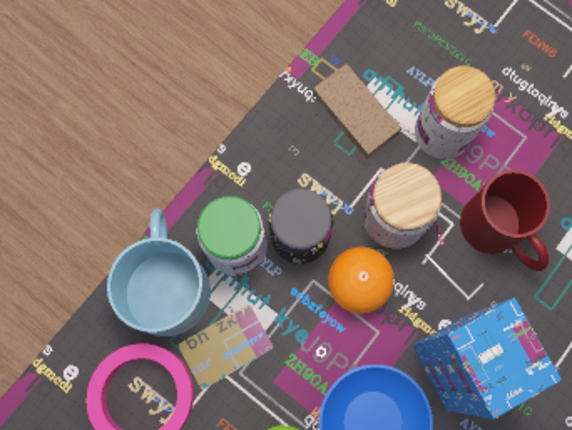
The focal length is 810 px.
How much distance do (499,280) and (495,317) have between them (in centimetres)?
22.4

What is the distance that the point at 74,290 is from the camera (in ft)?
5.438

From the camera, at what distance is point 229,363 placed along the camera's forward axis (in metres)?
0.868

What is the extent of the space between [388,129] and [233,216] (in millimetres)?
224

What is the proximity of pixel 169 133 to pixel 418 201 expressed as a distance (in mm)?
1014

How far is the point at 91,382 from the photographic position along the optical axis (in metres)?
0.844

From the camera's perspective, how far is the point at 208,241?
0.770m

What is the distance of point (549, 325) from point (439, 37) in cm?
35.2

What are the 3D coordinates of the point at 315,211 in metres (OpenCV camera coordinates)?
(0.029, -0.003, 0.798)

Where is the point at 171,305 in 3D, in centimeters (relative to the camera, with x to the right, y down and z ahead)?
(-12.1, 9.5, 87.8)

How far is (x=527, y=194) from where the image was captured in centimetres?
83.5

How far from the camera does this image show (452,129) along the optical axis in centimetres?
80.3

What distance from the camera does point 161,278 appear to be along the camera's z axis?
88.4 cm

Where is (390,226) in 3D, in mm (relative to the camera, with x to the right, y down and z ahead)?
(103, 12, 798)

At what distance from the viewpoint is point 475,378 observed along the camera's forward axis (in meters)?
0.659

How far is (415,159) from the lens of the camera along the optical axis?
2.988 feet
